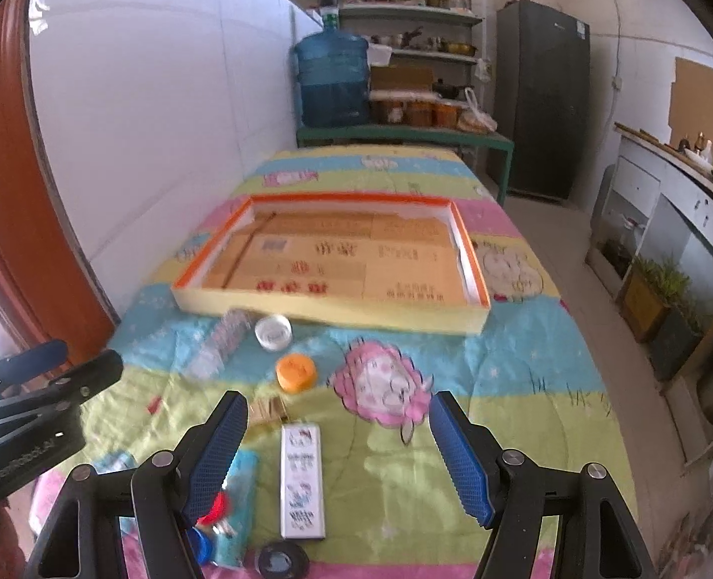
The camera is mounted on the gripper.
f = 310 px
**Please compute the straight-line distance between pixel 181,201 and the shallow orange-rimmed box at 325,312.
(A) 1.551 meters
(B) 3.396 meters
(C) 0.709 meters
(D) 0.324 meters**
D

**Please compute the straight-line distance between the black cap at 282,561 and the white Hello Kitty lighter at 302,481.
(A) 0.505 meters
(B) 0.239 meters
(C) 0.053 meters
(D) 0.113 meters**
C

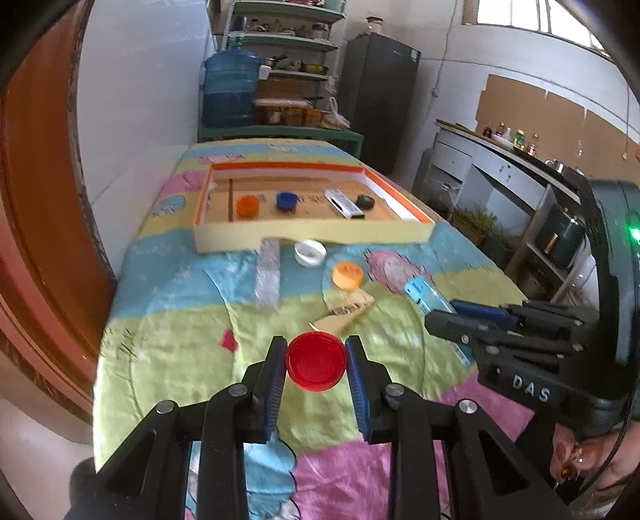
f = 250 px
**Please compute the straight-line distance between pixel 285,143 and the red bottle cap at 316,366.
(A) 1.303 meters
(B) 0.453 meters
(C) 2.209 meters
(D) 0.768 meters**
D

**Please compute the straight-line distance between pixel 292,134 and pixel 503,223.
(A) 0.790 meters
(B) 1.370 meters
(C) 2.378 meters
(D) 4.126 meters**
B

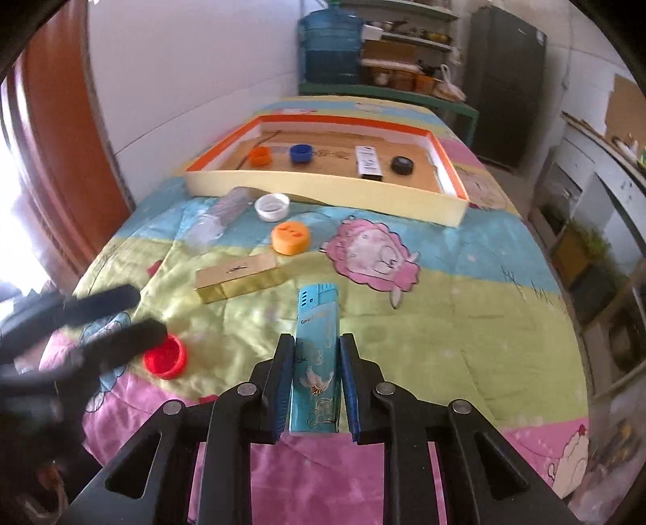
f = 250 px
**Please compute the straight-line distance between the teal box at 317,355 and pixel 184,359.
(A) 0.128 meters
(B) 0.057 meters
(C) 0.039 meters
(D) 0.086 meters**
D

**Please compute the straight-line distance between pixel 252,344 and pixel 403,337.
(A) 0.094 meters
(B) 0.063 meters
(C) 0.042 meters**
A

